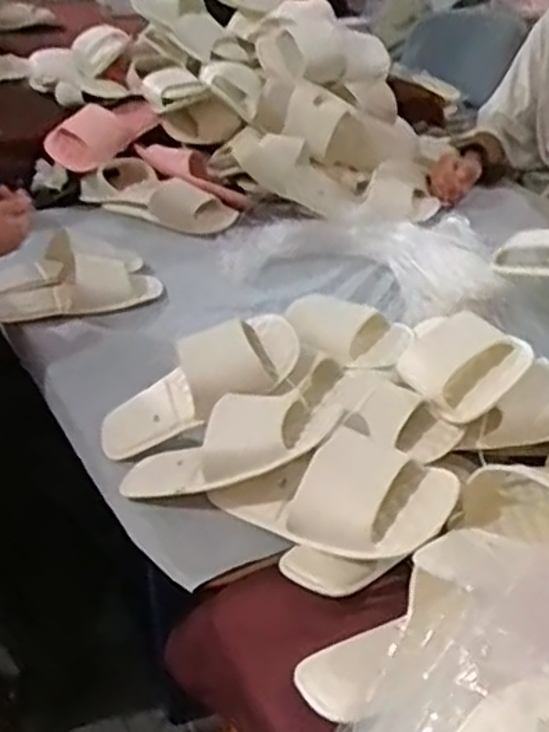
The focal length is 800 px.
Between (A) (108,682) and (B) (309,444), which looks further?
(A) (108,682)

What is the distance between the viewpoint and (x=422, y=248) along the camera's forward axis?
125.6cm

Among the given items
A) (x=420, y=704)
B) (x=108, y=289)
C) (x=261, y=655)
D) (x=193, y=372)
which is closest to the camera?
(x=420, y=704)

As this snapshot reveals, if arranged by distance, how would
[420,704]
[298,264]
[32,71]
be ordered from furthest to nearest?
[32,71]
[298,264]
[420,704]

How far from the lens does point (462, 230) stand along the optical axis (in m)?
1.358

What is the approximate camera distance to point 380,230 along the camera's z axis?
1364mm

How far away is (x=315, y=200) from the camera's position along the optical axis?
150.2 centimetres

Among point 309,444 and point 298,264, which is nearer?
point 309,444

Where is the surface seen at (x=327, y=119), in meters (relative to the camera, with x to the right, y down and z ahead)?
(0.102, -0.442, 1.573)

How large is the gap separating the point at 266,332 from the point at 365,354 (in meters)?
0.151

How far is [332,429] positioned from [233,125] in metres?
0.976

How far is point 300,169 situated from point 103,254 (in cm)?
42.9

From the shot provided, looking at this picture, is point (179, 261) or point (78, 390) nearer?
point (78, 390)

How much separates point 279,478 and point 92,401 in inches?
14.15

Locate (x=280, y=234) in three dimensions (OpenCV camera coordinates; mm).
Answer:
(13, -208, 1376)

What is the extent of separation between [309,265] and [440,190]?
0.988 feet

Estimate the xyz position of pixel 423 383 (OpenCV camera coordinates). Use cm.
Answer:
(15.5, 1.9, 83.6)

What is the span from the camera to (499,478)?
816 mm

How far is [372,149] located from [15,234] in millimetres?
759

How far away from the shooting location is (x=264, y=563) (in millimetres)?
745

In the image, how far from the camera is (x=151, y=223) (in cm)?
149.6

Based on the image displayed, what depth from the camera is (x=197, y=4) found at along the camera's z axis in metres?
1.715

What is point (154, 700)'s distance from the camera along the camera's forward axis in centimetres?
143.4
